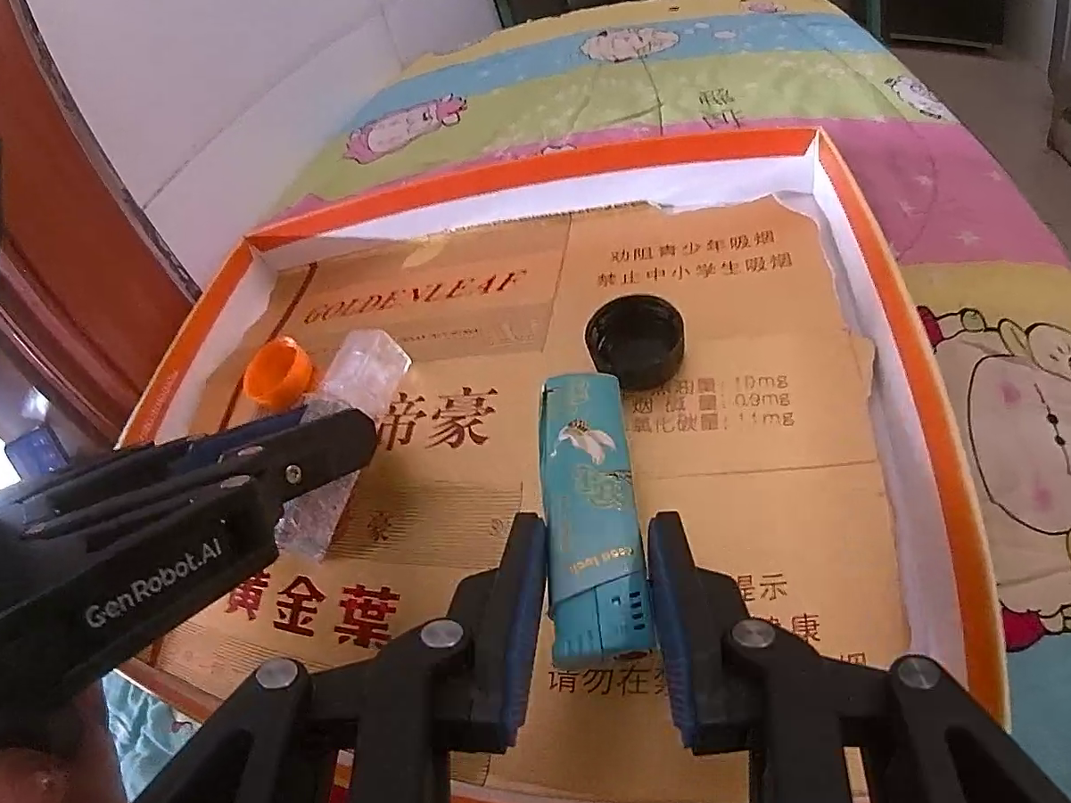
(1) Measured against the bottle at [366, 371], does the teal lighter at [593, 496] sit left or right in the frame?
Solution: right
(2) If the tray at [927, 389] marks the destination, how far should the orange cap at [278, 372] travel left/right, up/down and forward/back as the camera sees it? [centimetres] Positive means right and down and forward.
Solution: 21.6, 0.7, -8.3
(3) With the black cap at [638, 340] as the goal, is the required motion of the orange cap at [278, 372] to the left or to the right in the image?
Solution: right
(4) Starting from the bottle at [366, 371], which way in the image do you go to reach the teal lighter at [593, 496]: up or down?
Solution: down
(5) Is the black cap at [638, 340] slimmer than 2cm?
Solution: no
(6) can you tell me if the teal lighter at [593, 496] is down or up from the black cap at [638, 340] in the picture?
Solution: down
(7) Does the teal lighter at [593, 496] lie farther from the camera than the orange cap at [278, 372], or closer to it?
Solution: closer
